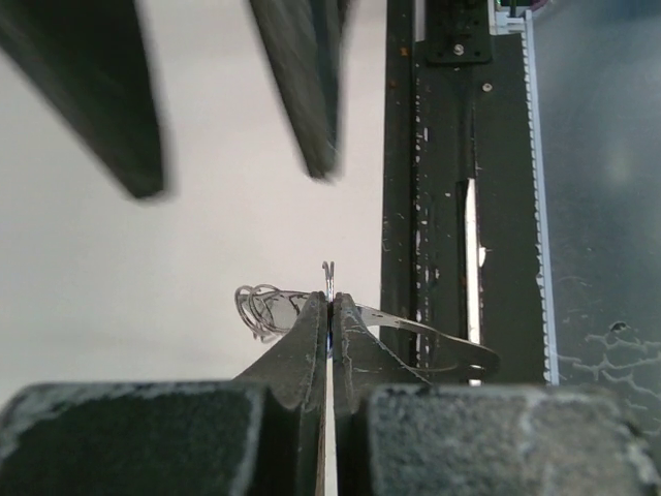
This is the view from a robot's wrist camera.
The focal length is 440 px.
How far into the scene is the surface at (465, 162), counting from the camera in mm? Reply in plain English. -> Relative to the camera, the surface at (465, 162) sits at a depth of 462 mm.
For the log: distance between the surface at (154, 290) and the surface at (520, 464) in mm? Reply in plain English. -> Taking depth into account, the surface at (154, 290) and the surface at (520, 464) are 481 mm apart.
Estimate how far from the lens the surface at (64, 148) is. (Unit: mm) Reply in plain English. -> From where the picture was taken, the surface at (64, 148) is about 522 mm away.
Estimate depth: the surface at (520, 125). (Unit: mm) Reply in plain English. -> Looking through the camera, the surface at (520, 125) is about 463 mm away.
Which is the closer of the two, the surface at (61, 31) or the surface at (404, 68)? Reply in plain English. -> Comparing the surface at (61, 31) and the surface at (404, 68), the smaller distance from the camera belongs to the surface at (61, 31).
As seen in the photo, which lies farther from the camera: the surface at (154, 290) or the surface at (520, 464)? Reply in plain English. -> Of the pair the surface at (154, 290) and the surface at (520, 464), the one farther out is the surface at (154, 290).
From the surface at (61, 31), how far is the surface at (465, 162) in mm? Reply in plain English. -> The distance from the surface at (61, 31) to the surface at (465, 162) is 431 mm.
